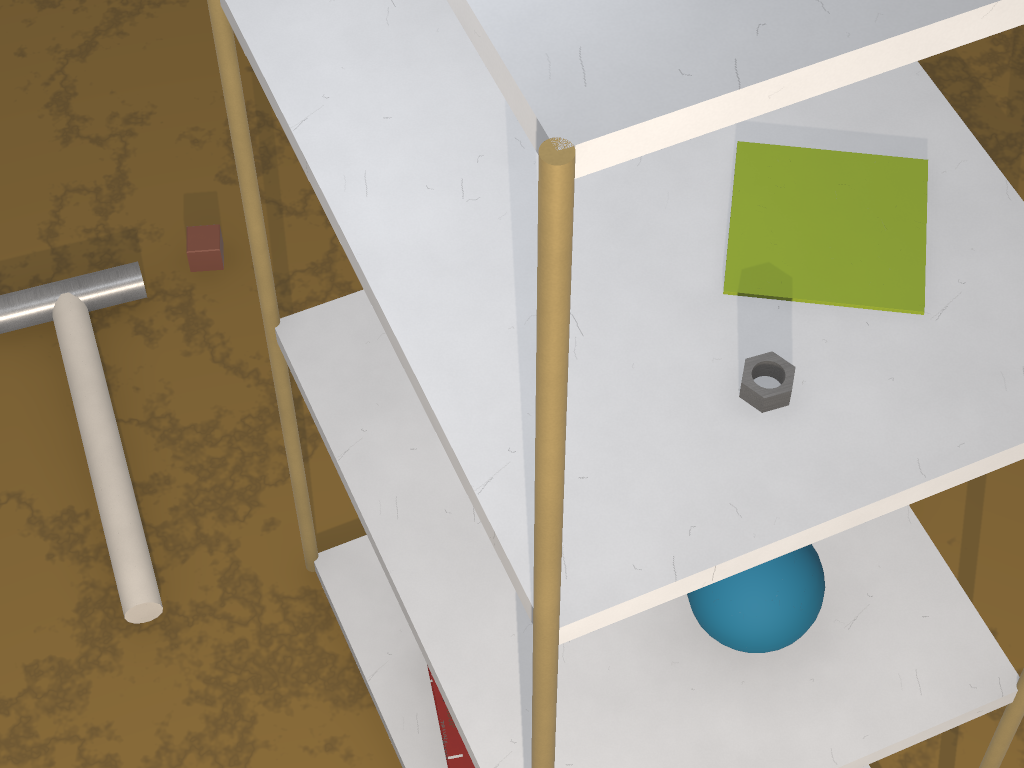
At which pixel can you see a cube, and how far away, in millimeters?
(205, 248), 1468 millimeters

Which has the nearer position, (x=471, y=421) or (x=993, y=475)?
(x=471, y=421)

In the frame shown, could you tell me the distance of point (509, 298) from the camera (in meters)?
0.809

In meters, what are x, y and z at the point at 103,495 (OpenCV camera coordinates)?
(-0.270, 0.074, 1.352)

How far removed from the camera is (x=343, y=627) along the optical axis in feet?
4.290

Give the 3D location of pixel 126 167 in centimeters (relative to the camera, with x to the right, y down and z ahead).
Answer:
(-29.1, -16.3, 154.3)

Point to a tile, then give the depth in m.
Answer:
[828, 228], 0.826 m

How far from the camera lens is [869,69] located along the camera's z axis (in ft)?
1.774

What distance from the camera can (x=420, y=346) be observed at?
0.796 meters

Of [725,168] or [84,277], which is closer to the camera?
[725,168]

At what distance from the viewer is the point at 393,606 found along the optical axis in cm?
131.6

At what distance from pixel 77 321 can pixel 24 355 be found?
0.049m

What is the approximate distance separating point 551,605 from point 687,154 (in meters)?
0.237

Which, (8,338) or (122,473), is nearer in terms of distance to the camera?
(122,473)

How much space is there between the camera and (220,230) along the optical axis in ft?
4.865

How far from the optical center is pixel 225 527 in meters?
1.365

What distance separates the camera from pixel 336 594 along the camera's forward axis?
132.1 cm

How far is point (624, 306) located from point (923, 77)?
0.179 m

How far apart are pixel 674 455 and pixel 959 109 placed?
88.7cm
